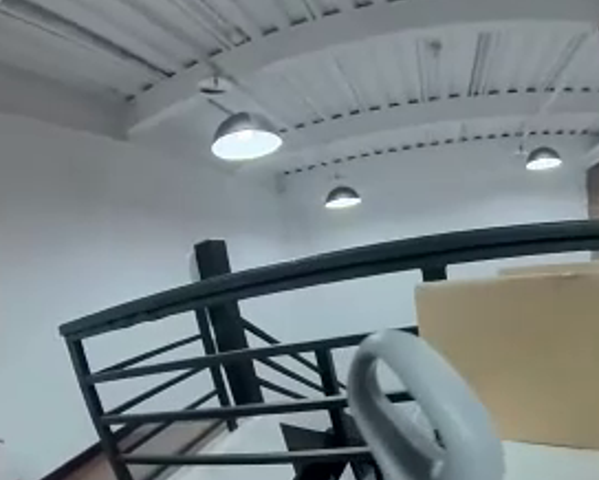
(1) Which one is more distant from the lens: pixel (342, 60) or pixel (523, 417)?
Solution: pixel (342, 60)
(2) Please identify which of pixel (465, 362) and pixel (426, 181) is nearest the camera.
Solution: pixel (465, 362)
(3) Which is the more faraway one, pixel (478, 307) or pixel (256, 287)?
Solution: pixel (256, 287)
